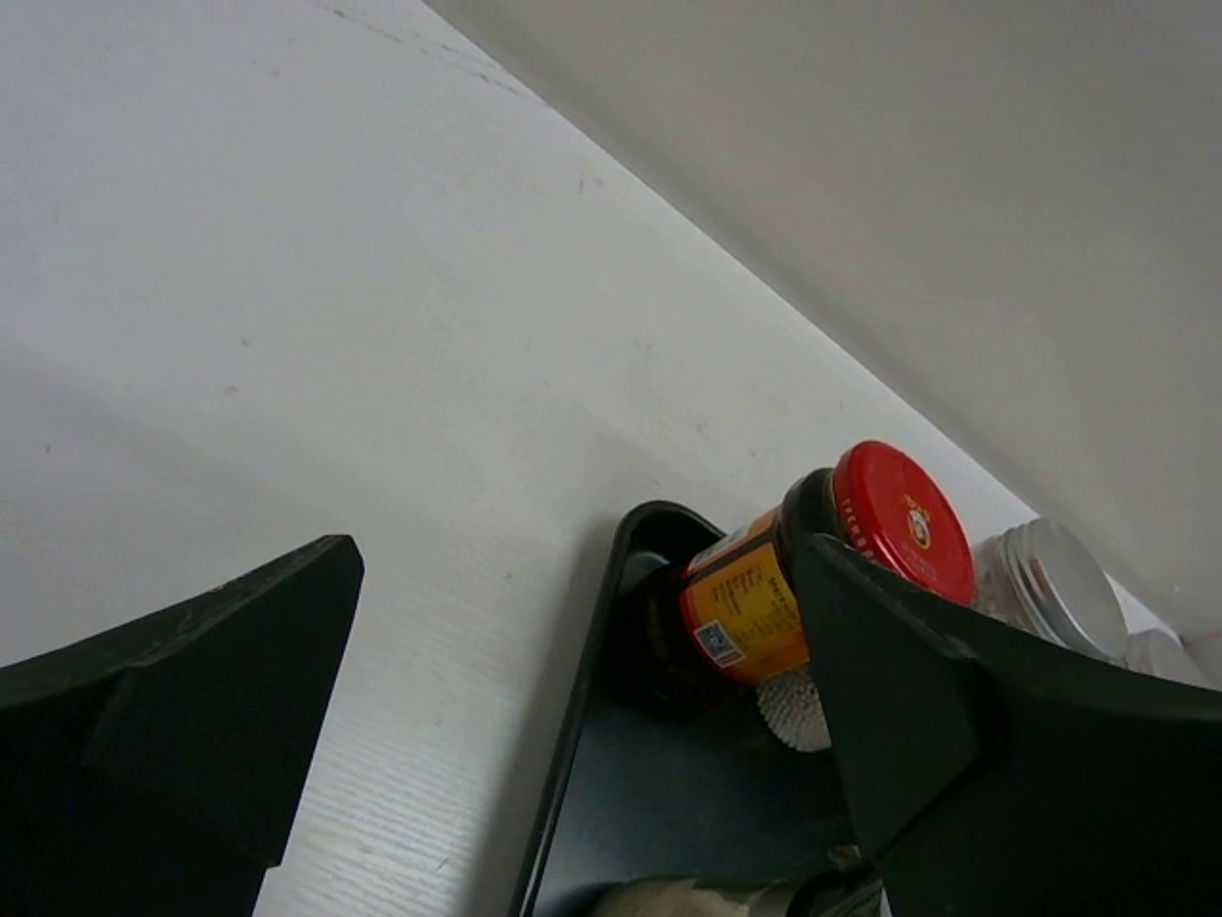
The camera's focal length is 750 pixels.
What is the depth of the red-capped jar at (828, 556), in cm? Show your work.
True size ≈ 14.4 cm
Opposite edges: (619, 640), (951, 508)
Size in pixels = √((951 - 619)² + (640 - 508)²) = 357 px
Distance = focal length × true size / size in pixels = 750 × 14.4 / 357 = 30.3 cm
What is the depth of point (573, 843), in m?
0.268
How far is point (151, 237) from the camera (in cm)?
28.9
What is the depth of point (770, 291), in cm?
60.0
